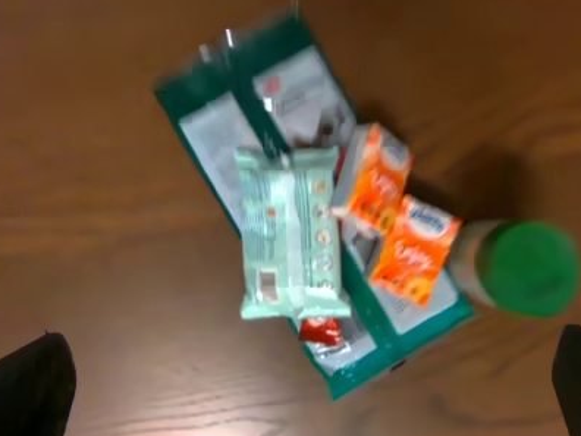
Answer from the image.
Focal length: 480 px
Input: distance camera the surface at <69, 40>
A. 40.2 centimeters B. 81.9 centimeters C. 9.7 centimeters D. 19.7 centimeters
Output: A
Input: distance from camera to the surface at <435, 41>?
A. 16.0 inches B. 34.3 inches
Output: A
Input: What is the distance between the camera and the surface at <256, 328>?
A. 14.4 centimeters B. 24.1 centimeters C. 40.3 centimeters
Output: C
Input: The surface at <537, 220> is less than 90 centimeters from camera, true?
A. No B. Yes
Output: B
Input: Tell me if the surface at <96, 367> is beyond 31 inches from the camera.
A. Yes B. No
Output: B
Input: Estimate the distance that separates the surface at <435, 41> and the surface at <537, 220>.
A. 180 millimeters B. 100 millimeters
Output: A
